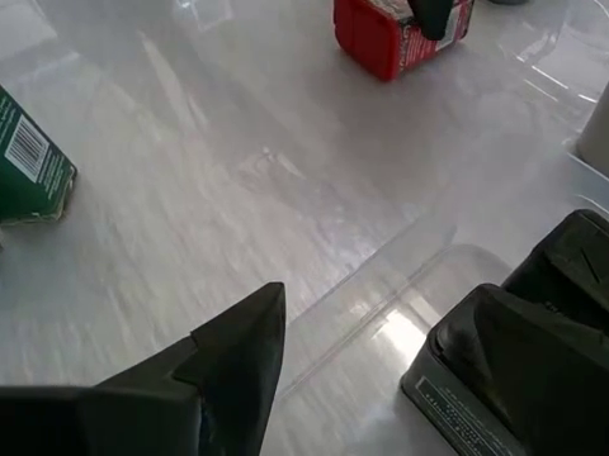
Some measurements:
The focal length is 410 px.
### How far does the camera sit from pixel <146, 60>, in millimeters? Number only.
330

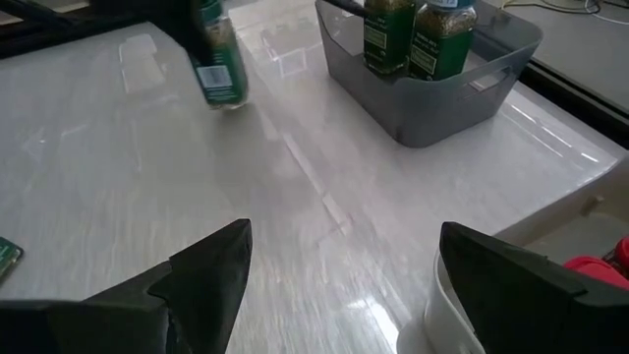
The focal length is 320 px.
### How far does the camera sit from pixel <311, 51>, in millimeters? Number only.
437

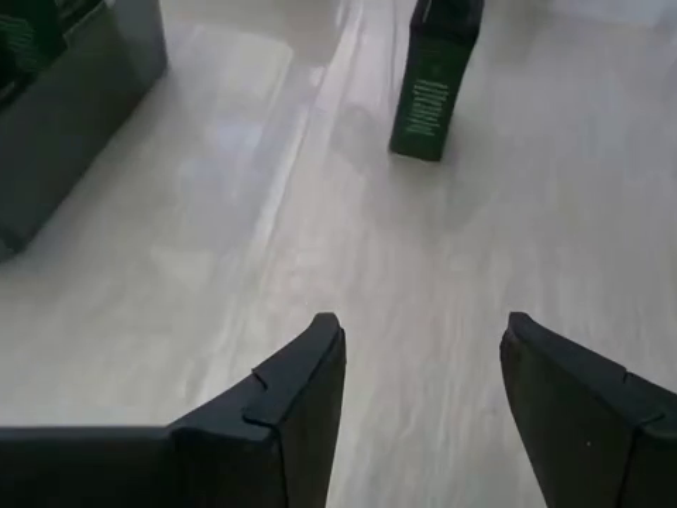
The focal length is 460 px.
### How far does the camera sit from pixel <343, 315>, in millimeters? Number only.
210

